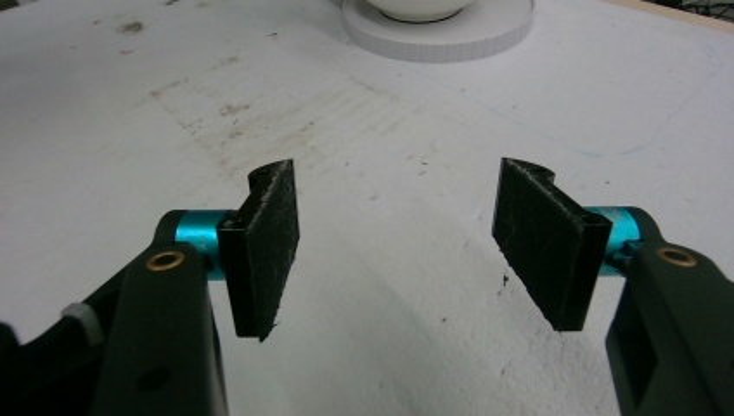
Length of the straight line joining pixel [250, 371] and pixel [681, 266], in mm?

142 mm.

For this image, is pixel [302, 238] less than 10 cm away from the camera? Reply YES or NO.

NO.

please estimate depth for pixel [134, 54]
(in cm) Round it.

34 cm.

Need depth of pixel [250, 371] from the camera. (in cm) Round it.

15 cm.

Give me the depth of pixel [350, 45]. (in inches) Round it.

13 in.

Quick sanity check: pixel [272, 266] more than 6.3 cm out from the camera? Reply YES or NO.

YES.

